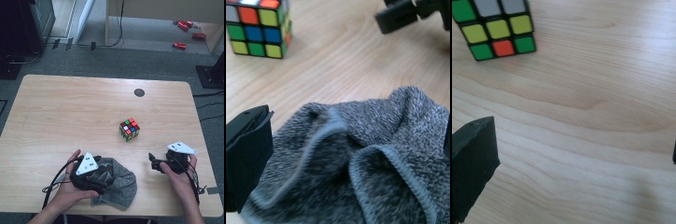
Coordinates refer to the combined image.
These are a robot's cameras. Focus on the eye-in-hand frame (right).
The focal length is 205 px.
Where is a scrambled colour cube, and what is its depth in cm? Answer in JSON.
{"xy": [493, 25], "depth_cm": 15.7}
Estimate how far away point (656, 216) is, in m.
0.110
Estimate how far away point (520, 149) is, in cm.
13.5
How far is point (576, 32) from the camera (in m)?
0.201
